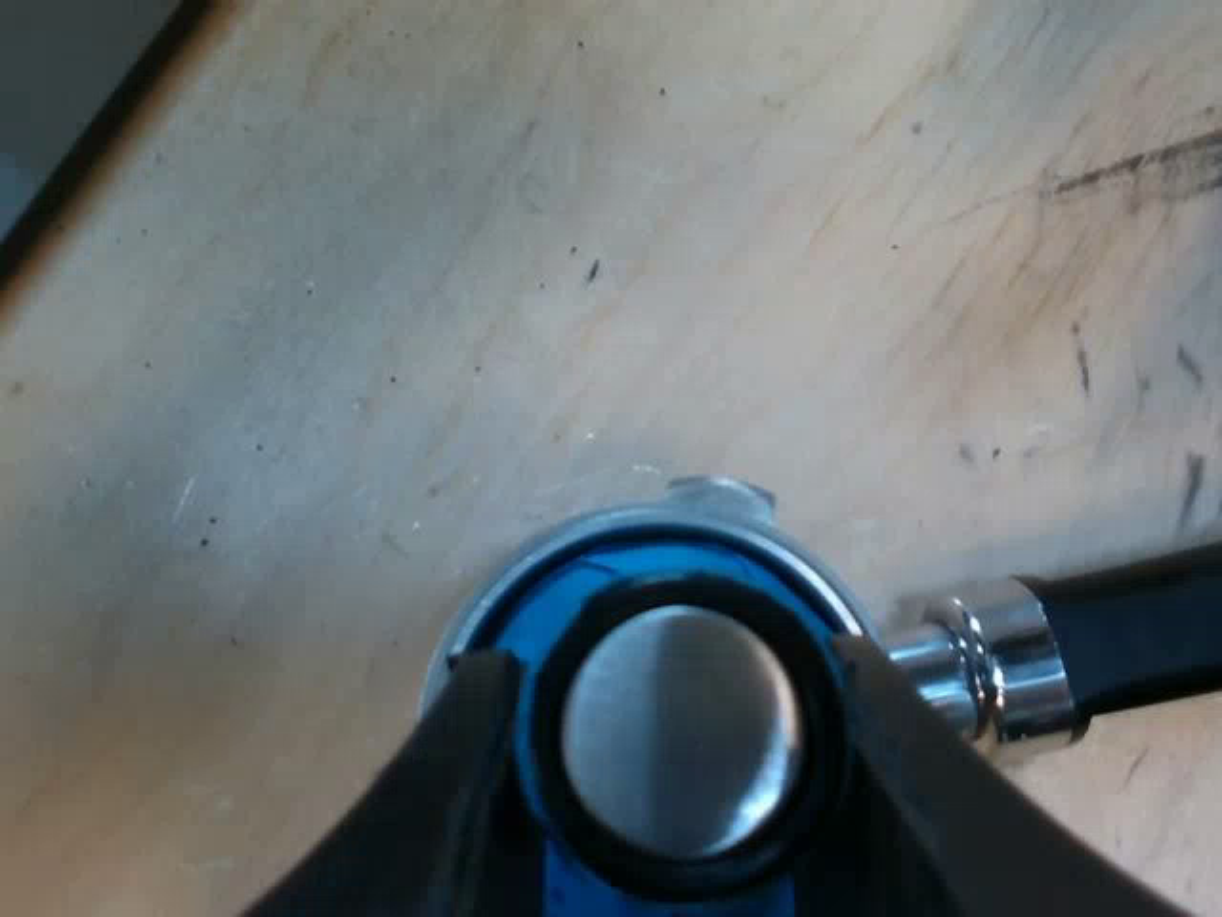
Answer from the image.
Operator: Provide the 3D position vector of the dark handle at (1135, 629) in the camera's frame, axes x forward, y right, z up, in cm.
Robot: 15.3, 6.7, -1.9
